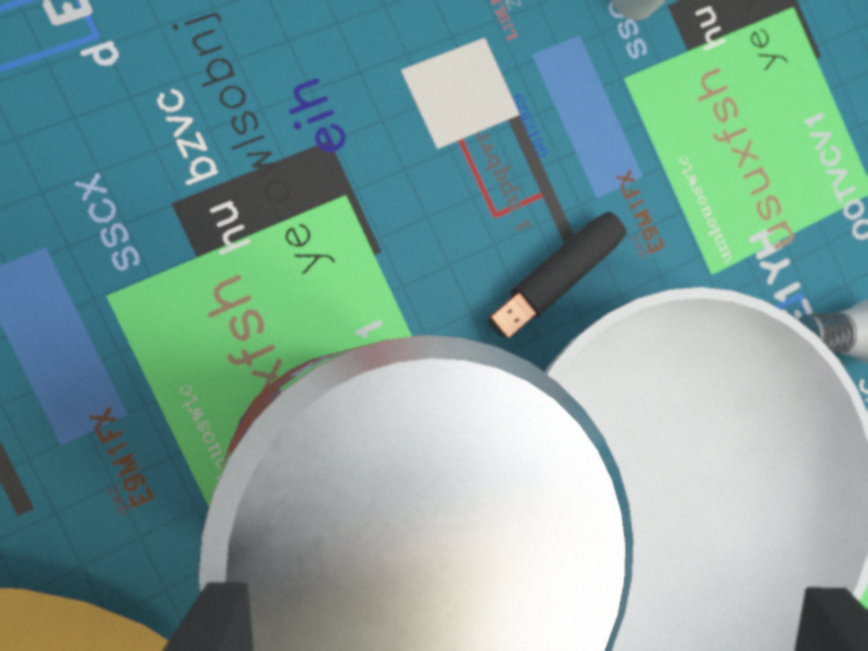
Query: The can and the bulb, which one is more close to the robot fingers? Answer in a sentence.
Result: Among the can and the bulb, the end effector's fingertips are closer to the can.
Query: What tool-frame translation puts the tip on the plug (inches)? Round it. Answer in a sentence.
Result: In gripper coordinates, the offset from the fingertips to the plug is 1 inch right, 0 inches up and 6 inches forward.
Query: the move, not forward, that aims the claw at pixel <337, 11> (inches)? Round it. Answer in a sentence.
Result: Aligning the claw with pixel <337, 11> in the gripper's frame takes 2 inches left and 3 inches up.
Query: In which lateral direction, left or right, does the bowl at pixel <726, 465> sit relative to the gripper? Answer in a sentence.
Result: To reach the bowl at pixel <726, 465>, the hand has to go right.
